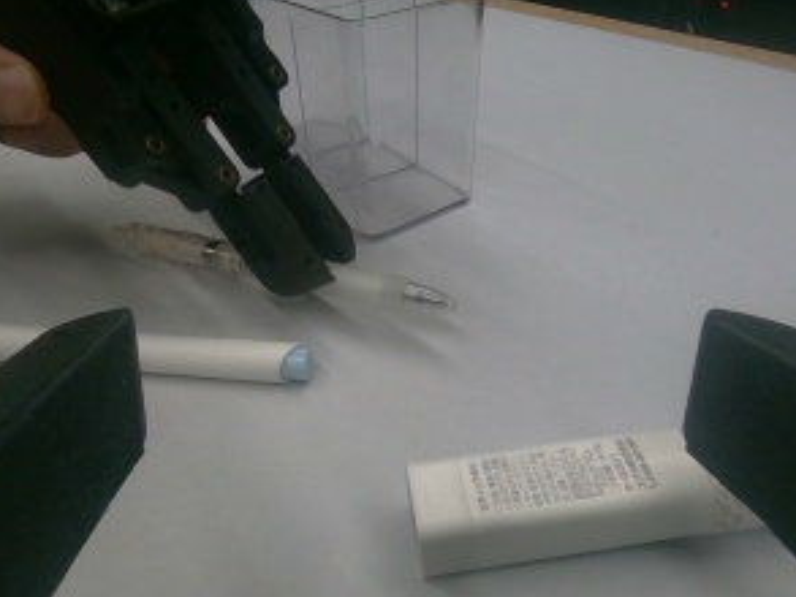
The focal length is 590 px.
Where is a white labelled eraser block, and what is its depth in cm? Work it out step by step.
Position in the image: (574, 497)
Edges: (575, 440), (592, 552)
Span in pixels = sqrt((592 - 575)^2 + (552 - 440)^2) = 113 px
True span ≈ 2.4 cm
Distance from the camera = focal length * true span / span in pixels = 590 * 2.4 / 113 = 12.5 cm
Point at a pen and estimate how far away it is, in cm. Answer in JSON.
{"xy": [387, 286], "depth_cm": 20.1}
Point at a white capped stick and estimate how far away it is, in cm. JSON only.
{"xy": [215, 356], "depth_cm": 18.3}
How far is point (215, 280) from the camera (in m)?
0.229
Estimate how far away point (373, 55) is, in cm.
19.7
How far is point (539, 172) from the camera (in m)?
0.282
